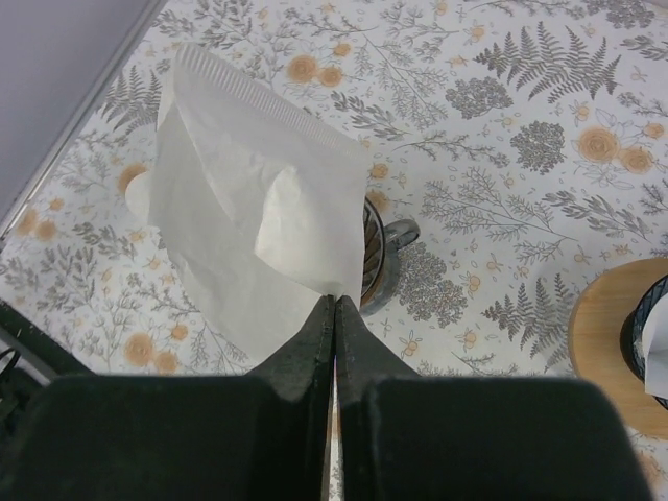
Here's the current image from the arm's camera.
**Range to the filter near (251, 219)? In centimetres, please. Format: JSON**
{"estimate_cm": 13.2}

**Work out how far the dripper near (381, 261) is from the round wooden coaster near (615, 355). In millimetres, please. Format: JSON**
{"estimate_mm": 170}

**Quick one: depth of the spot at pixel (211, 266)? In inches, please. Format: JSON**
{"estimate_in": 5.9}

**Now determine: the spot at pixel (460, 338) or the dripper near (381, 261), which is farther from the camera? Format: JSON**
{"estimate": "spot at pixel (460, 338)"}

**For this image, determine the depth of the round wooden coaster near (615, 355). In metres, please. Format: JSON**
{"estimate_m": 0.273}

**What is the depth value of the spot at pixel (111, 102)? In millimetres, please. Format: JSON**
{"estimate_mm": 568}

